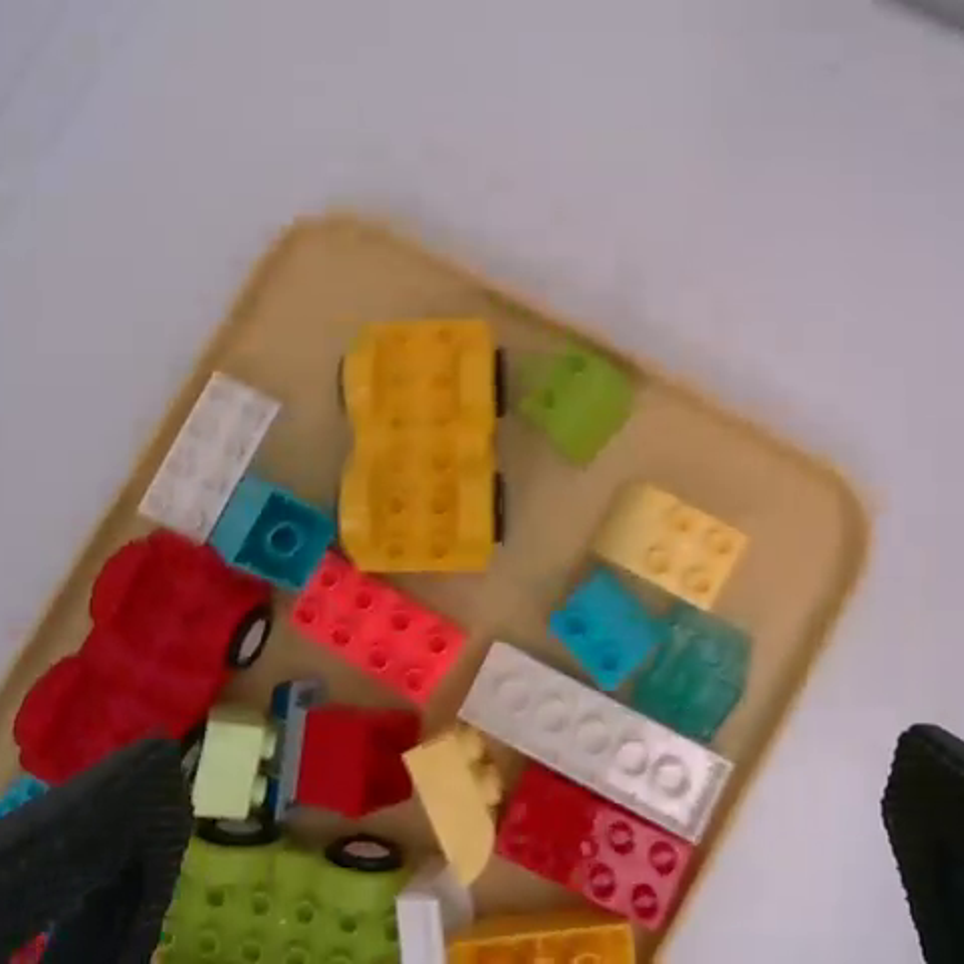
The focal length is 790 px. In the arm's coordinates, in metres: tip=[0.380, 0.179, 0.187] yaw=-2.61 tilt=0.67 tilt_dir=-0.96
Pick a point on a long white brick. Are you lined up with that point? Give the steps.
Long white brick: pixel (597, 738)
Going straight down, the gripper lands at: (573, 698)
Offset right in the picture ≈ 0.009 m
Offset up in the picture ≈ -0.014 m
Picture right, in the arm's axes = (cos(yaw), sin(yaw)) = (cos(-2.61), sin(-2.61)) = (-0.862, -0.507)
Picture up, in the arm's axes = (-sin(yaw), cos(yaw)) = (0.507, -0.862)
Move = offset right · picture right + offset up · picture up = 0.009 · (-0.862, -0.507) + (-0.014) · (0.507, -0.862) = (-0.015, 0.008) m
New position = tip + move = (0.380, 0.179) + (-0.015, 0.008) = (0.365, 0.187) m
Distance to move = √((-0.015)² + 0.008²) = 0.017 m
Lined up (within 0.02 m)? 0.017 < 0.02, so yes
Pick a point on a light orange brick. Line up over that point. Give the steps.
Light orange brick: pixel (673, 545)
Going straight down, the gripper lands at: (573, 698)
Offset right in the picture ≈ 0.039 m
Offset up in the picture ≈ 0.056 m
Picture right, in the arm's axes = (cos(yaw), sin(yaw)) = (cos(-2.61), sin(-2.61)) = (-0.862, -0.507)
Picture up, in the arm's axes = (-sin(yaw), cos(yaw)) = (0.507, -0.862)
Move = offset right · picture right + offset up · picture up = 0.039 · (-0.862, -0.507) + 0.056 · (0.507, -0.862) = (-0.005, -0.068) m
New position = tip + move = (0.380, 0.179) + (-0.005, -0.068) = (0.375, 0.111) m
Distance to move = √((-0.005)² + (-0.068)²) = 0.068 m
Lined up to begin with (within 0.02 m)? 0.068 ≥ 0.02, so no
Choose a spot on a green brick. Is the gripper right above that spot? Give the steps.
Green brick: pixel (577, 398)
Going straight down, the gripper lands at: (573, 698)
Offset right in the picture ≈ 0.003 m
Offset up in the picture ≈ 0.110 m
Picture right, in the arm's axes = (cos(yaw), sin(yaw)) = (cos(-2.61), sin(-2.61)) = (-0.862, -0.507)
Picture up, in the arm's axes = (-sin(yaw), cos(yaw)) = (0.507, -0.862)
Move = offset right · picture right + offset up · picture up = 0.003 · (-0.862, -0.507) + 0.110 · (0.507, -0.862) = (0.053, -0.096) m
New position = tip + move = (0.380, 0.179) + (0.053, -0.096) = (0.433, 0.083) m
Distance to move = √(0.053² + (-0.096)²) = 0.110 m
Lined up (within 0.02 m)? 0.110 ≥ 0.02, so no
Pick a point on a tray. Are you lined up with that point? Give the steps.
Tray: pixel (818, 527)
Going straight down, the gripper lands at: (573, 698)
Offset right in the picture ≈ 0.098 m
Offset up in the picture ≈ 0.064 m
Picture right, in the arm's axes = (cos(yaw), sin(yaw)) = (cos(-2.61), sin(-2.61)) = (-0.862, -0.507)
Picture up, in the arm's axes = (-sin(yaw), cos(yaw)) = (0.507, -0.862)
Move = offset right · picture right + offset up · picture up = 0.098 · (-0.862, -0.507) + 0.064 · (0.507, -0.862) = (-0.052, -0.105) m
New position = tip + move = (0.380, 0.179) + (-0.052, -0.105) = (0.328, 0.074) m
Distance to move = √((-0.052)² + (-0.105)²) = 0.117 m
Lined up (within 0.02 m)? 0.117 ≥ 0.02, so no
